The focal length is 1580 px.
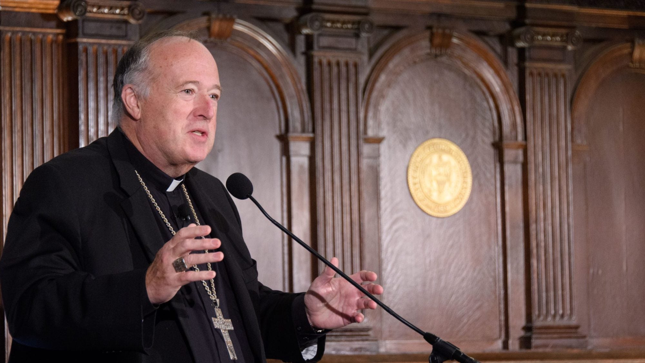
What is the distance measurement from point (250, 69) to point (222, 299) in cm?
745

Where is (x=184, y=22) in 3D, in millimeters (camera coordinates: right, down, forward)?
(-1032, -1185, 11805)

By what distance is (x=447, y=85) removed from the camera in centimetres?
1333

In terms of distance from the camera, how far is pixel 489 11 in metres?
13.4

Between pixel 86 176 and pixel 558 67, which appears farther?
pixel 558 67

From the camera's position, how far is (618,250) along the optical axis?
13.8 metres

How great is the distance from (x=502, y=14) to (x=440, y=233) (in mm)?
1960

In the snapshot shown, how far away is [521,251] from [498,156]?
32.7 inches

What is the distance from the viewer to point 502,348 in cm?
1311

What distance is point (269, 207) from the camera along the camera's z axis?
12.3 meters

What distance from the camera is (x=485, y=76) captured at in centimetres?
1340

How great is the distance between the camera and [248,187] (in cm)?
511

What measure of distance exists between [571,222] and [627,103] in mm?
1367

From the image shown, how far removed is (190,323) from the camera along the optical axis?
4.55 metres

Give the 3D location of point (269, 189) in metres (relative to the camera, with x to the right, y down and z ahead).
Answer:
(-0.41, 0.06, 12.28)

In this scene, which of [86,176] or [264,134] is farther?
[264,134]

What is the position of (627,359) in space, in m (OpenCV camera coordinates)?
(1.71, 1.00, 8.90)

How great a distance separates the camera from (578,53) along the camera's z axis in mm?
13883

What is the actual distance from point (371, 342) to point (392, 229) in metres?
1.10

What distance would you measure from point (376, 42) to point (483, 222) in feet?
5.83
